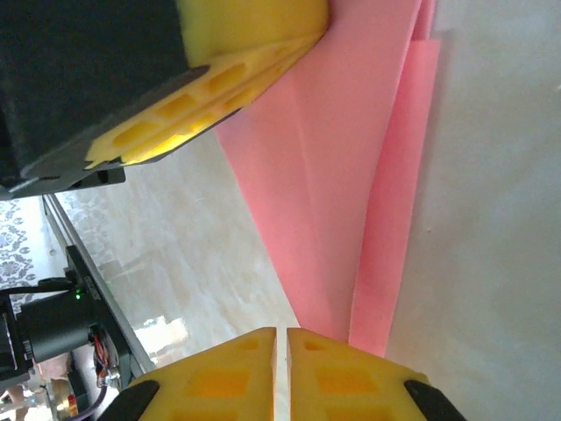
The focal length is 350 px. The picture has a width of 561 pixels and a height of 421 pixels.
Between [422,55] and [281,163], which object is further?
[281,163]

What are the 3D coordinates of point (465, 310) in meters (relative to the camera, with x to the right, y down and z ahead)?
(0.038, 0.020, 0.071)

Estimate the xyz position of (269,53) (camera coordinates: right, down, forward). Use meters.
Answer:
(-0.002, -0.032, 0.069)

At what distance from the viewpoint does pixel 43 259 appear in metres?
0.634

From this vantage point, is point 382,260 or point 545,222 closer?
point 545,222

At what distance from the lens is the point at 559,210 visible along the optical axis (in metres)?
0.055

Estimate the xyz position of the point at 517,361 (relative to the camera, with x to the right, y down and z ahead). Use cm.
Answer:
(4.5, 2.8, 6.5)

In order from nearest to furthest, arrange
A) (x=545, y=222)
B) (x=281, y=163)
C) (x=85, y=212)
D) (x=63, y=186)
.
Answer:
(x=545, y=222) → (x=63, y=186) → (x=281, y=163) → (x=85, y=212)

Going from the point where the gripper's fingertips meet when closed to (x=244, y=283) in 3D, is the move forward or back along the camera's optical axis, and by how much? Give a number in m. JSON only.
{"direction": "forward", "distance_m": 0.042}

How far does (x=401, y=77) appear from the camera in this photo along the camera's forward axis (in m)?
0.071

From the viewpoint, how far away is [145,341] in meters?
0.265

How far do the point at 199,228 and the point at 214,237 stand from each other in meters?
0.013

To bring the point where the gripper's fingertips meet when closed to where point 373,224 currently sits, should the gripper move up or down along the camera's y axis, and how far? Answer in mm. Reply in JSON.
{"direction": "up", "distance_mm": 33}

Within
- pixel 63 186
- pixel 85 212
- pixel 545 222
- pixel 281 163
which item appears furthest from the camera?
pixel 85 212

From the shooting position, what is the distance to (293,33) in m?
0.069

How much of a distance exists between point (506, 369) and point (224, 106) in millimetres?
89

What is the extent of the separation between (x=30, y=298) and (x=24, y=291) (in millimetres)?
17

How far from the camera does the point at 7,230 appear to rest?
0.574 m

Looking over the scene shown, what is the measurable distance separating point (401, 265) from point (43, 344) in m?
0.380

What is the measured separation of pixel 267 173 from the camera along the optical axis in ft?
0.362

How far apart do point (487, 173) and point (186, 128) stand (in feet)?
0.236

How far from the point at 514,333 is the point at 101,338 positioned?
0.395 metres

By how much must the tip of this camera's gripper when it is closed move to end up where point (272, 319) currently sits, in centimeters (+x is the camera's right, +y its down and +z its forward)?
(-0.4, 0.3, 3.2)

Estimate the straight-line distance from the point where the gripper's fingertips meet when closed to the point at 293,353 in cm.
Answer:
2.0

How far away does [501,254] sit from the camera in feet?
0.208

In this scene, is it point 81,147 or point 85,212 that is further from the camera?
point 85,212

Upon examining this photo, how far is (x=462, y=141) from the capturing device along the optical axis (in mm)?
65
